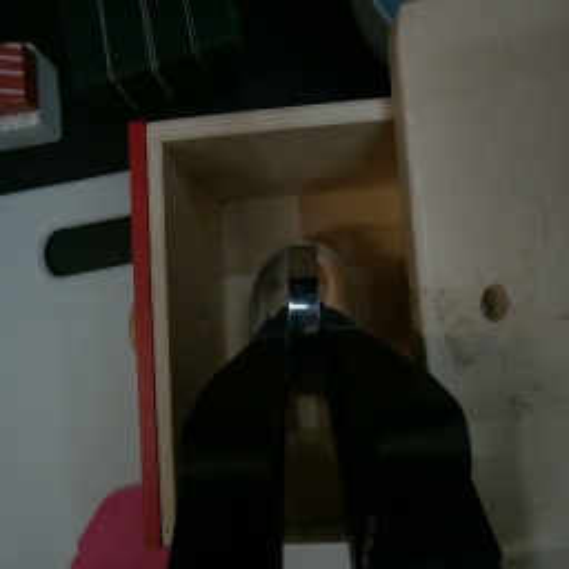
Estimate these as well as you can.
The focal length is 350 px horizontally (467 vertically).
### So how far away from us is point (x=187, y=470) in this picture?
70 millimetres.

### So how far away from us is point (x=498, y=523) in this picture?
109 millimetres.

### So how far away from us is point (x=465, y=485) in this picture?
70 millimetres.

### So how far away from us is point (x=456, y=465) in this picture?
71 millimetres.

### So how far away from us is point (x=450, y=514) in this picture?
66 millimetres.

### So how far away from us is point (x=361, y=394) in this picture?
81 millimetres.

